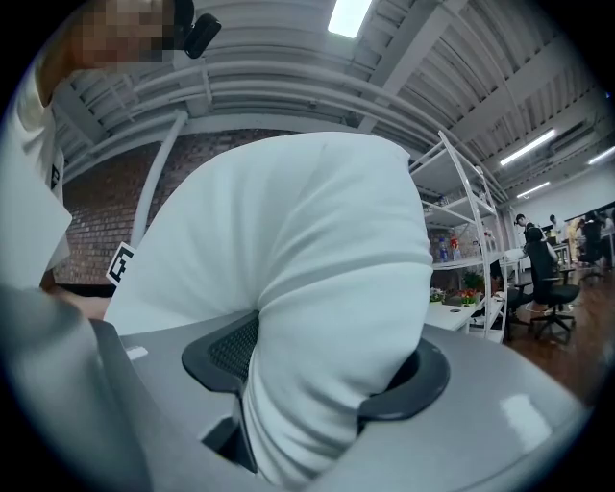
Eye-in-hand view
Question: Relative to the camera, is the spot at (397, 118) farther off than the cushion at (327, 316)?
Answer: Yes.

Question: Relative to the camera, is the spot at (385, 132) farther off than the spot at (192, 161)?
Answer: Yes.

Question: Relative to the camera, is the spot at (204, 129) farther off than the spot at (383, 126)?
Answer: No.

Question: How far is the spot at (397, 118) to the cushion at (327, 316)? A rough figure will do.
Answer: 201 cm.

